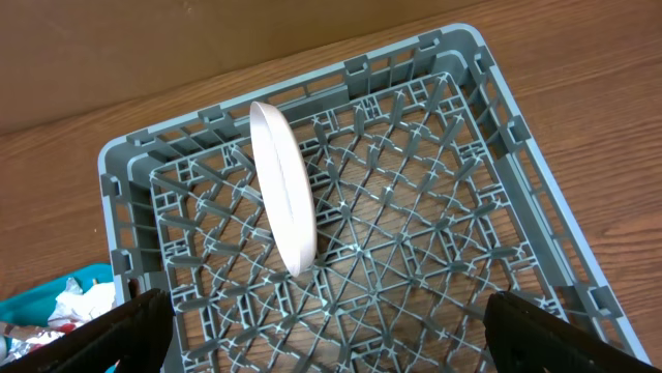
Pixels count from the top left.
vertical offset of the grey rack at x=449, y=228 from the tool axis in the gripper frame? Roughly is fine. 6 in down
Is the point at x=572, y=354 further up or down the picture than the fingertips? down
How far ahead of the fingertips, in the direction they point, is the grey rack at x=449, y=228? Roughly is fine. 12 in
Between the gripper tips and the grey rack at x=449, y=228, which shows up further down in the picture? the gripper tips
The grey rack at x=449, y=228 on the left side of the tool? no
